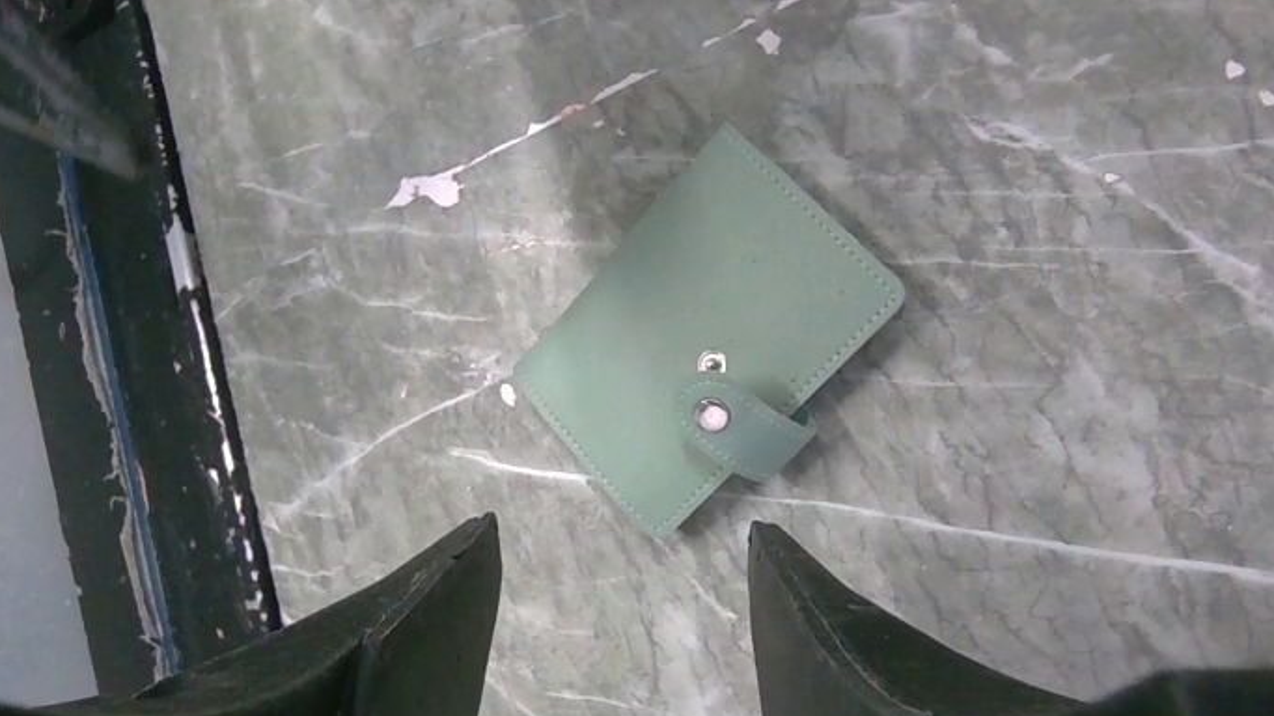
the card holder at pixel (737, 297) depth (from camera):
0.234 m
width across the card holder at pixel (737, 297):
0.103 m
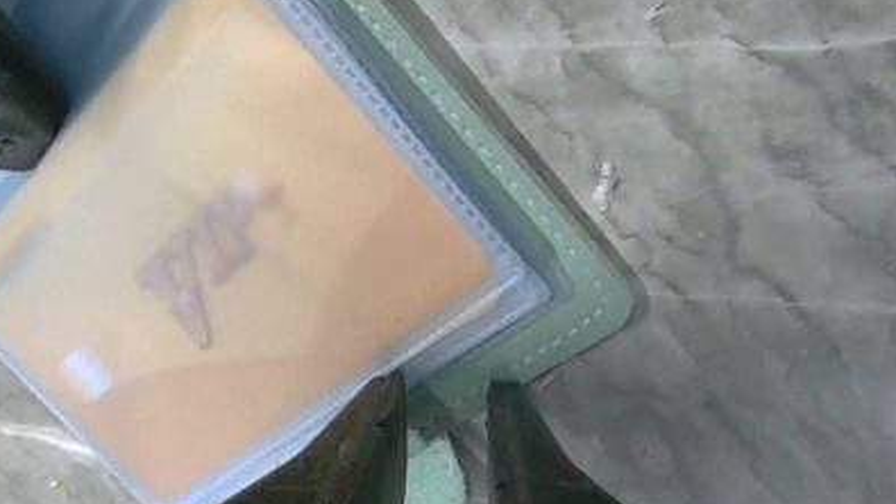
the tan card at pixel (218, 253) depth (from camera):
0.149 m
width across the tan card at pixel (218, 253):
0.056 m
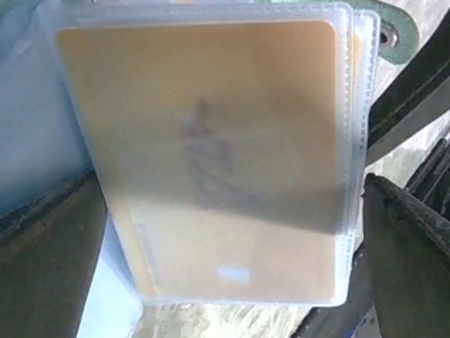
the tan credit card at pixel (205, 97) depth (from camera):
0.126 m
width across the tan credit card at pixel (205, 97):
0.055 m
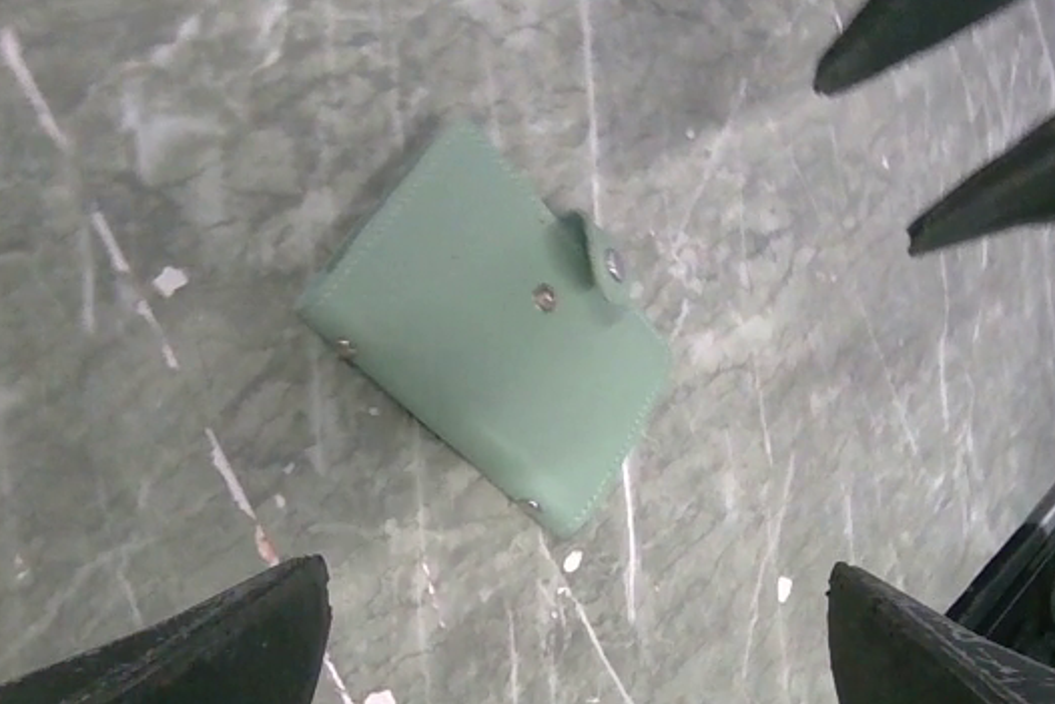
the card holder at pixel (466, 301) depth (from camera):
0.245 m
